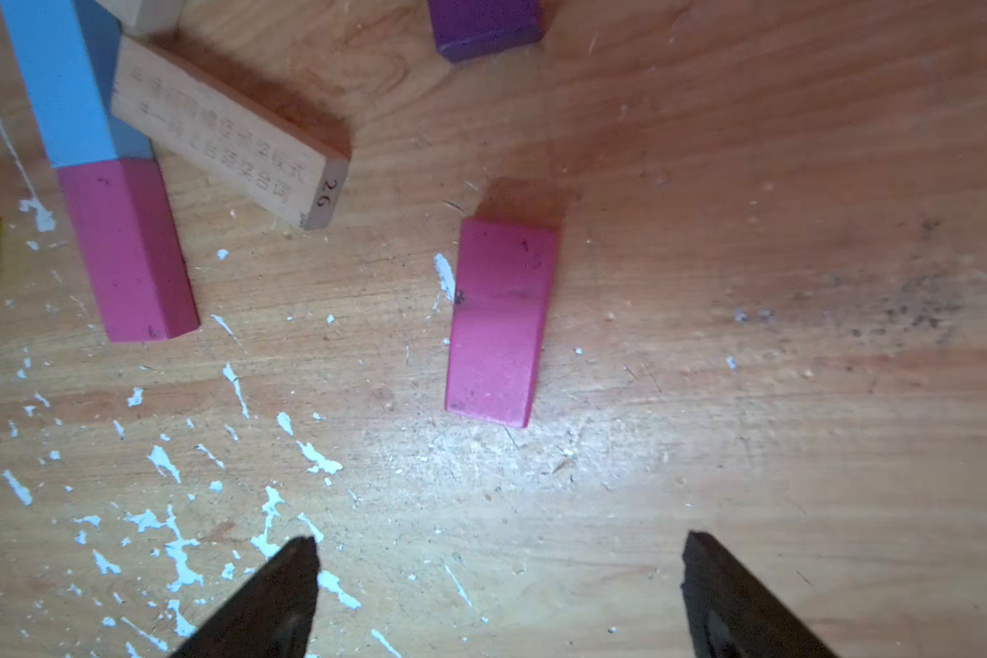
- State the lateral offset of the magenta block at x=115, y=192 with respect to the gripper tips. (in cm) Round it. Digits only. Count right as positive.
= -14
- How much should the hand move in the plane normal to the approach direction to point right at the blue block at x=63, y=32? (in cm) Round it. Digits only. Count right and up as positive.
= (-14, 10)
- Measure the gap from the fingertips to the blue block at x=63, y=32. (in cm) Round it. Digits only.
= 20
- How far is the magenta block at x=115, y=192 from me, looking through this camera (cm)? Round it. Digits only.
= 15
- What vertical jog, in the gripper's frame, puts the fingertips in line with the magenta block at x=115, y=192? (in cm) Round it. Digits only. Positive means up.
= 5
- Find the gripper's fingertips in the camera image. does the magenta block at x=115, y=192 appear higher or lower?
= higher
